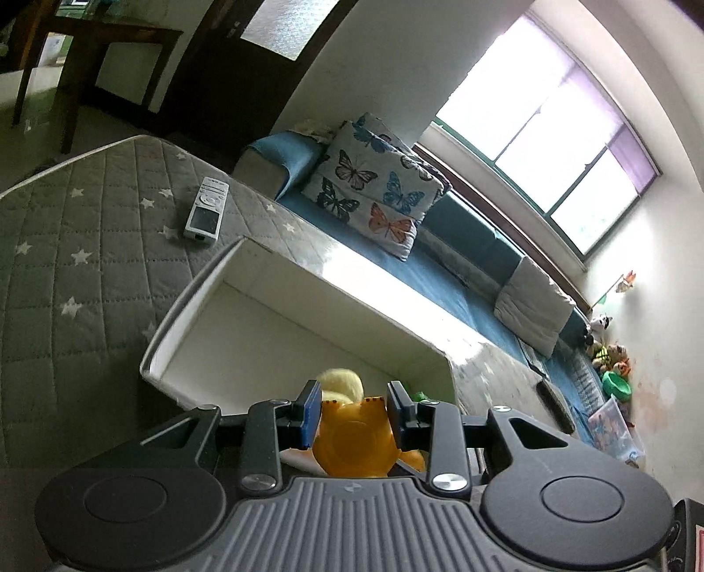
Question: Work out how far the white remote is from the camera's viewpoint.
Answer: 40 centimetres

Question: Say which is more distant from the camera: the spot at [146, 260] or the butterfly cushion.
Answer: the butterfly cushion

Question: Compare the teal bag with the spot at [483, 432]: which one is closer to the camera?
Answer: not in view

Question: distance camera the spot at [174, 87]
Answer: 158 centimetres

